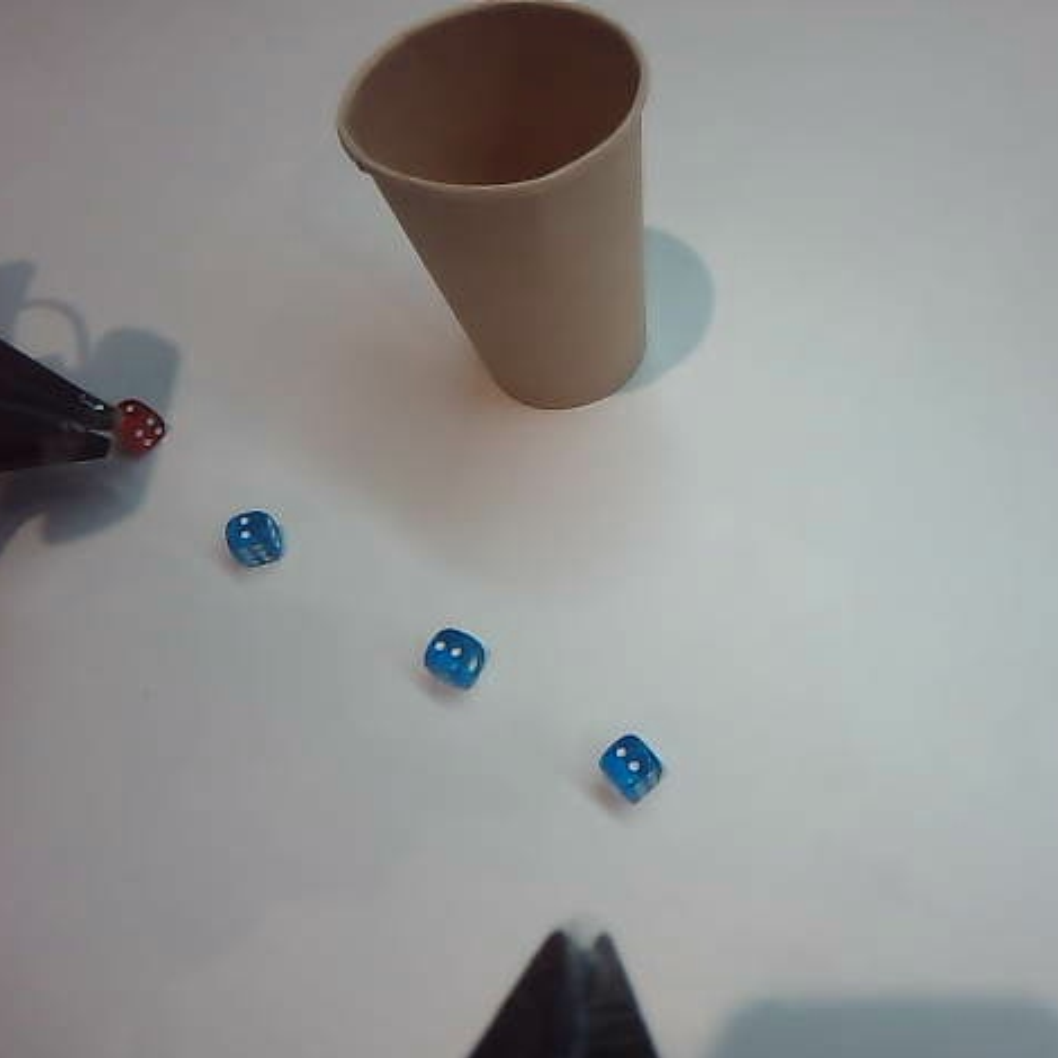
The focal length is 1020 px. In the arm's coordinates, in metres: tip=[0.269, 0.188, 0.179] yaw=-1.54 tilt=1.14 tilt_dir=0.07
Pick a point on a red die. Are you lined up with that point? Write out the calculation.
Red die: pixel (145, 424)
Going straight down, the gripper lands: below the image
Gap right in the image: about -0.170 m
Gap up in the image: about 0.178 m
Image right, in the arm's axes = (cos(yaw), sin(yaw)) = (cos(-1.54), sin(-1.54)) = (0.031, -1.000)
Image up, in the arm's axes = (-sin(yaw), cos(yaw)) = (1.000, 0.031)
Move = gap right * image right + gap up * image up = -0.170 * (0.031, -1.000) + 0.178 * (1.000, 0.031) = (0.173, 0.176) m
Goal = tip + move = (0.269, 0.188) + (0.173, 0.176) = (0.442, 0.364) m
Distance to move = sqrt(0.173^2 + 0.176^2) = 0.247 m
Lined up (within 0.02 m)? 0.247 >= 0.02, so no
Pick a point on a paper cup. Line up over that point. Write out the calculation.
Paper cup: pixel (514, 226)
Going straight down, the gripper lands: below the image
Gap right in the image: about -0.038 m
Gap up in the image: about 0.172 m
Image right, in the arm's axes = (cos(yaw), sin(yaw)) = (cos(-1.54), sin(-1.54)) = (0.031, -1.000)
Image up, in the arm's axes = (-sin(yaw), cos(yaw)) = (1.000, 0.031)
Move = gap right * image right + gap up * image up = -0.038 * (0.031, -1.000) + 0.172 * (1.000, 0.031) = (0.171, 0.043) m
Goal = tip + move = (0.269, 0.188) + (0.171, 0.043) = (0.440, 0.231) m
Distance to move = sqrt(0.171^2 + 0.043^2) = 0.176 m
Lined up before moving (within 0.02 m)? 0.176 >= 0.02, so no
